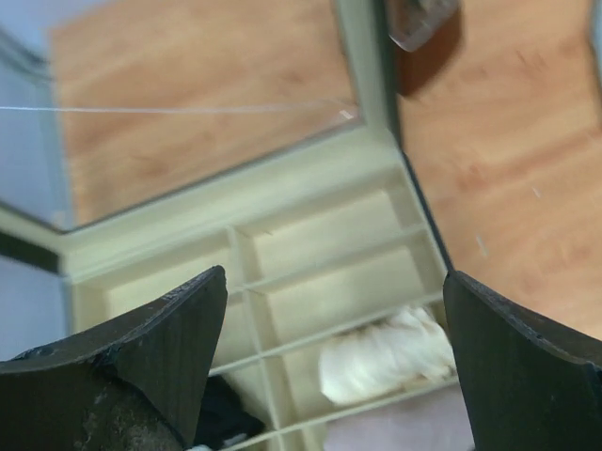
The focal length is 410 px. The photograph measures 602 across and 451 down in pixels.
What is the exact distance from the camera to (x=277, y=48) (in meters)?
0.471

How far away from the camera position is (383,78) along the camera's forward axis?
274 millimetres

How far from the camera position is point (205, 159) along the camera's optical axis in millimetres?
453

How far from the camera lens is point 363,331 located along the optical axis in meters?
0.316

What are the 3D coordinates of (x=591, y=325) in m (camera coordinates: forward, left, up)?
(0.308, -0.237, -0.082)

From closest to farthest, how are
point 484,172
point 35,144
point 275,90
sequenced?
point 484,172 → point 275,90 → point 35,144

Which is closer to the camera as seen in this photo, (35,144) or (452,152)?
(452,152)

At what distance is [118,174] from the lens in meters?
0.477

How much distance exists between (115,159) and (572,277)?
485 mm

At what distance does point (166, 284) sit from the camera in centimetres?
40.9

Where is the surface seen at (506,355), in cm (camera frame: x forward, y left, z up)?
(9.0, -4.8, -3.0)

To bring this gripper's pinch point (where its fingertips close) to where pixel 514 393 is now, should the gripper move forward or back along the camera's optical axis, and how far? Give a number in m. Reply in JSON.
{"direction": "back", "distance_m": 0.062}

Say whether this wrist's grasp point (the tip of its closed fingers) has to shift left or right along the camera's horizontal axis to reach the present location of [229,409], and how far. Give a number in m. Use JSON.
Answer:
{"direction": "left", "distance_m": 0.069}

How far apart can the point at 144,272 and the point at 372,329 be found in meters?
0.229

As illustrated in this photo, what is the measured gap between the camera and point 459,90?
15.66 inches

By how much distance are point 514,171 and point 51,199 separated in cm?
49.5

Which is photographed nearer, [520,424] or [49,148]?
[520,424]

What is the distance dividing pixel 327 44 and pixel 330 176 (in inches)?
7.43

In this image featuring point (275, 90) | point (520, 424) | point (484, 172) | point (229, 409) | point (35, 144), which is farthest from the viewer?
point (35, 144)

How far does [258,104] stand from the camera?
0.456 m

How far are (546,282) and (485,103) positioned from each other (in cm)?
18.1

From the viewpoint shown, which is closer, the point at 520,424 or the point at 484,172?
the point at 520,424

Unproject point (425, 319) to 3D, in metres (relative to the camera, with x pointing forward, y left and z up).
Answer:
(0.295, -0.093, -0.071)

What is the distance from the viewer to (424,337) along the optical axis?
283 millimetres

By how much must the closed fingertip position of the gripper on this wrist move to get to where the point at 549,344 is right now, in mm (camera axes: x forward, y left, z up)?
(-71, -38, -5)

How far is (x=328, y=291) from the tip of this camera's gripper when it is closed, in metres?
0.228

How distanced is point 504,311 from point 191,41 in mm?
512
